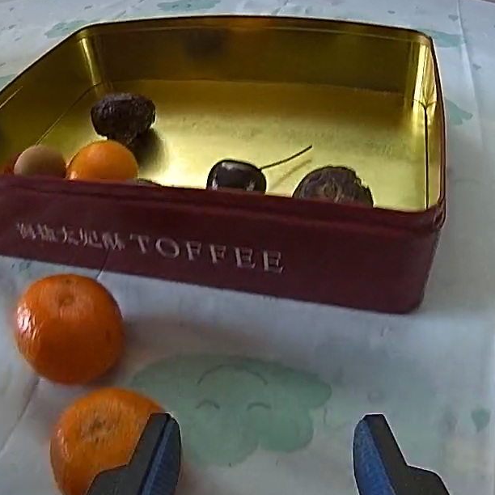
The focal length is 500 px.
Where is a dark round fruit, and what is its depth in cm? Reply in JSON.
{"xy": [324, 183], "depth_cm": 20.5}
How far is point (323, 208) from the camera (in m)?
0.159
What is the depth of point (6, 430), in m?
0.165
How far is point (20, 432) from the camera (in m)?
0.165
